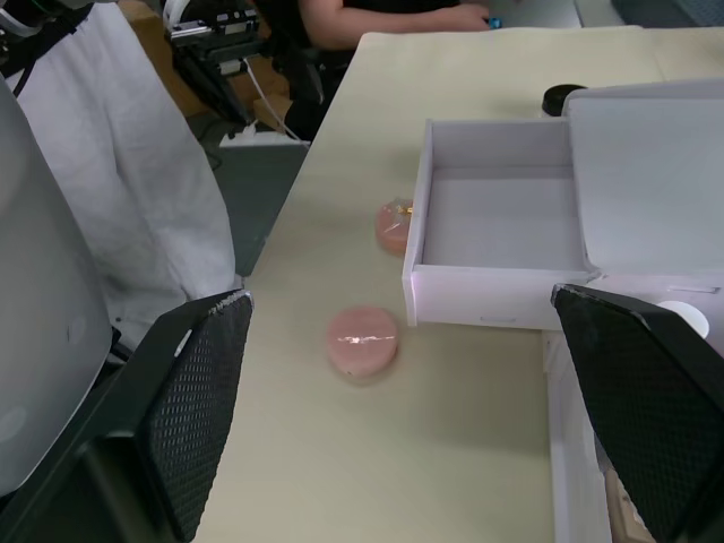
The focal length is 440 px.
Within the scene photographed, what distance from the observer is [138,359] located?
2.58 inches

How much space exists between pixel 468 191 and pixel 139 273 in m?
0.782

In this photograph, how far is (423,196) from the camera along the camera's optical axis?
0.274 metres

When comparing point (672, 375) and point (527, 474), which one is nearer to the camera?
point (672, 375)

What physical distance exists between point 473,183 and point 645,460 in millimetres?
269

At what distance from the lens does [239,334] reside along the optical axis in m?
0.093

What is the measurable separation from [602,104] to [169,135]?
762mm

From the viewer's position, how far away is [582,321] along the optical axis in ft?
0.305

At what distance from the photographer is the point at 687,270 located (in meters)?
0.198

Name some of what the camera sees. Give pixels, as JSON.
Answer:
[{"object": "person", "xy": [385, 13]}]

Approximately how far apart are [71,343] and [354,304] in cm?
19.6

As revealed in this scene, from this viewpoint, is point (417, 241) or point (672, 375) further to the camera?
point (417, 241)

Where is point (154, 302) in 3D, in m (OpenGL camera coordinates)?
(-0.428, -0.077, -0.915)

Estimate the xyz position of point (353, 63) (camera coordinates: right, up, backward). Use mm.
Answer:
(-11, 287, -631)

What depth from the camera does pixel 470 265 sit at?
0.906 feet

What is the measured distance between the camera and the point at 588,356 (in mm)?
89

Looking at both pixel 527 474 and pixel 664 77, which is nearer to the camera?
pixel 527 474

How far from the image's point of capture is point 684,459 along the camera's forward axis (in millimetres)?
63
